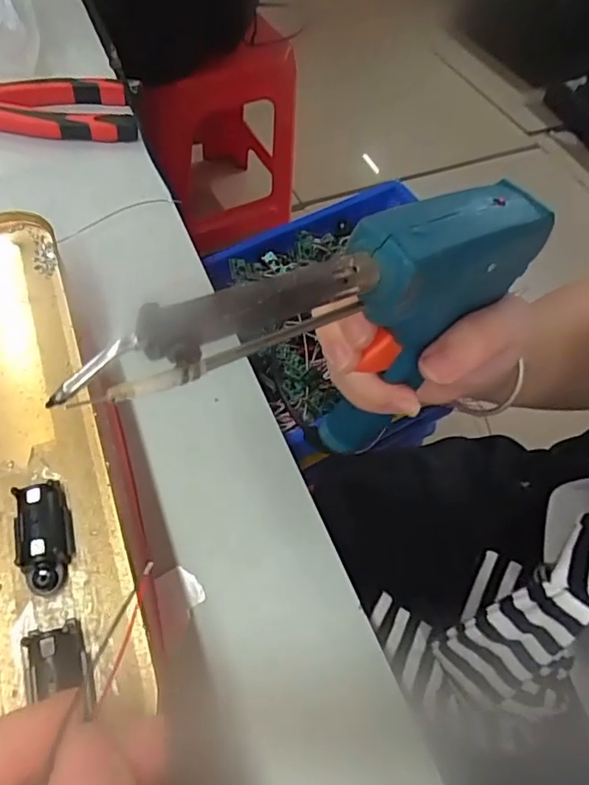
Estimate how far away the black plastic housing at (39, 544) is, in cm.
19.0
